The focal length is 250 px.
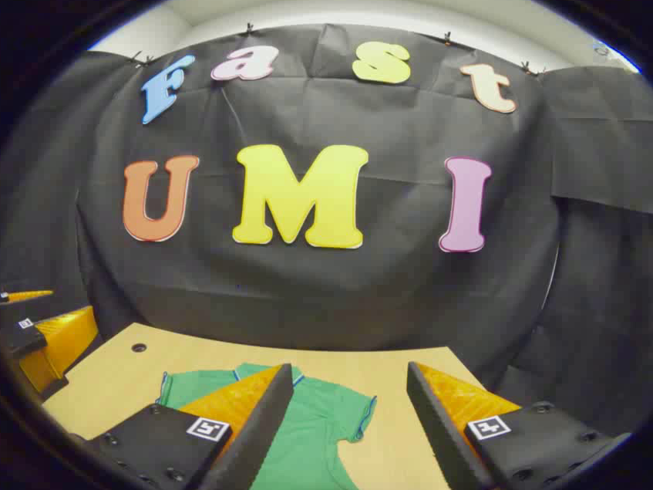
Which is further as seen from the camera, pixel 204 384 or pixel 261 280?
pixel 261 280

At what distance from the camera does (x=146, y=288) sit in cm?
66.1

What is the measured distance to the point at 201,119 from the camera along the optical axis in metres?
0.62

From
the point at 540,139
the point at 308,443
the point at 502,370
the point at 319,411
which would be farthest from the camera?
the point at 502,370

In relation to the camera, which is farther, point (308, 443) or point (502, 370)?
point (502, 370)

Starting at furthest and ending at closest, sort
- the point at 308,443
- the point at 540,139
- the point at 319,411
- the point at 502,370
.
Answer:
the point at 502,370
the point at 540,139
the point at 319,411
the point at 308,443

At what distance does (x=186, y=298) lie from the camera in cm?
67.4

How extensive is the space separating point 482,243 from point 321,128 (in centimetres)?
60.9

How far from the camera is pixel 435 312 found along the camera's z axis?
0.69 m

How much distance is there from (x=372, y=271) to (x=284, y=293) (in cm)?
25.7

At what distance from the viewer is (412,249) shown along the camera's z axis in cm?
65.9

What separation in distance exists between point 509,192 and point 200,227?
957mm

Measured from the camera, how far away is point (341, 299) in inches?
26.89

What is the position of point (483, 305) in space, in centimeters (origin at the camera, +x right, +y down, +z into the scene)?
(51.0, 21.8, 67.7)

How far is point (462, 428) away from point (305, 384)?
0.57m

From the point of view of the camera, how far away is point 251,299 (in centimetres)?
68.0

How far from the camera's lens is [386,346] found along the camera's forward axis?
2.352ft

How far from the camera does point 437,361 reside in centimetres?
61.8

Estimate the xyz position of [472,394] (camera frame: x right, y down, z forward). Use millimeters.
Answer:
(68, 80, 83)

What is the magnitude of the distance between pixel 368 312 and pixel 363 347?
14.6 cm

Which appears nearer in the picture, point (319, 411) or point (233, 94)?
point (319, 411)

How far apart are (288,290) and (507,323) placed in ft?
2.52

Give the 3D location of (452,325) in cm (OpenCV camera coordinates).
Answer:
(40.6, 29.2, 69.6)
